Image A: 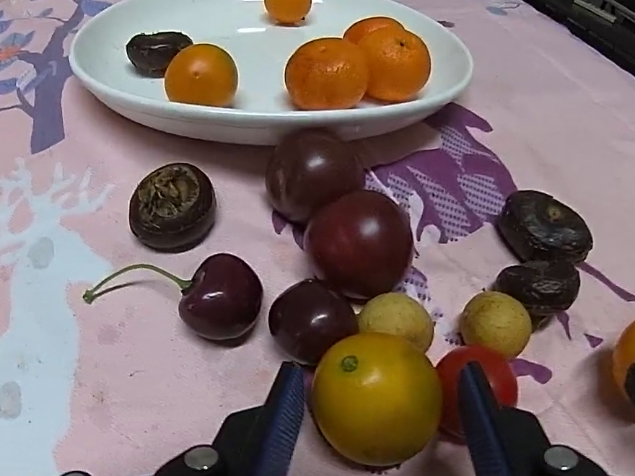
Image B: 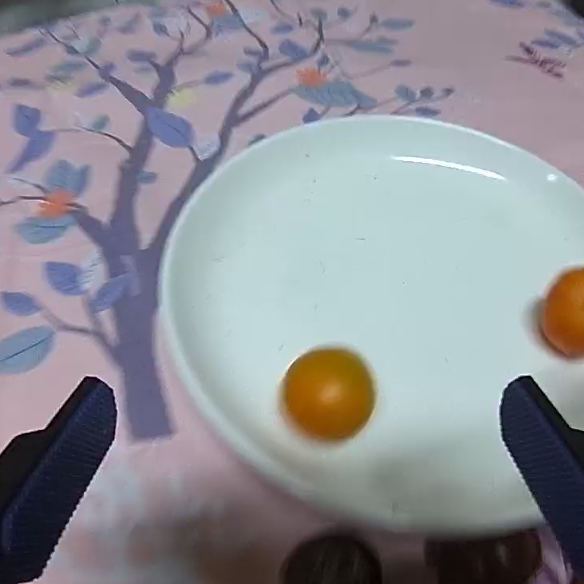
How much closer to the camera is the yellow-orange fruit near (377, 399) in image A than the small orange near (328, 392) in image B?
77 mm.
